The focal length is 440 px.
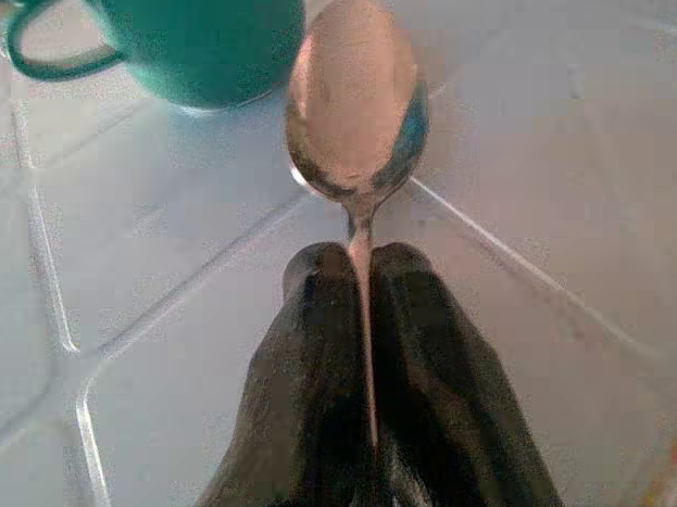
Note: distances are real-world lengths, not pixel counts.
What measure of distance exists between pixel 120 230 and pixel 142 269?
25mm

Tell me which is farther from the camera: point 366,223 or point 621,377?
point 366,223

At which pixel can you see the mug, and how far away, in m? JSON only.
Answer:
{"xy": [188, 43], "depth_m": 0.137}

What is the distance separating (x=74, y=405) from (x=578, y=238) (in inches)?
5.15

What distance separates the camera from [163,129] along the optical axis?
0.606ft

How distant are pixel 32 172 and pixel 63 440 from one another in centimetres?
13.9

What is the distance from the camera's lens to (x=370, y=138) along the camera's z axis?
0.386 feet

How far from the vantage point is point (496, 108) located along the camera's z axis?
13.7cm

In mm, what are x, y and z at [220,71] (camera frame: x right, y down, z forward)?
(-39, -61, 145)

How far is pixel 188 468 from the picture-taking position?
0.092 metres

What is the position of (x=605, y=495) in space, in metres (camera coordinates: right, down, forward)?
(0.046, 0.042, 0.075)

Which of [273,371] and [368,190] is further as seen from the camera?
[368,190]

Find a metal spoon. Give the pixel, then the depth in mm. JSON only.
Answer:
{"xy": [359, 104], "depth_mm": 118}

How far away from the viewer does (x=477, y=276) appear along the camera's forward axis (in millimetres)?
104

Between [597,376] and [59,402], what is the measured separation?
125 millimetres

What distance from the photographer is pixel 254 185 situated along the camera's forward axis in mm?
144

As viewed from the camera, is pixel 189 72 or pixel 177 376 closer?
pixel 177 376

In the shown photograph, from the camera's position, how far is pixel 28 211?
17.3 cm

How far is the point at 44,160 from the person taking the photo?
19.7 centimetres
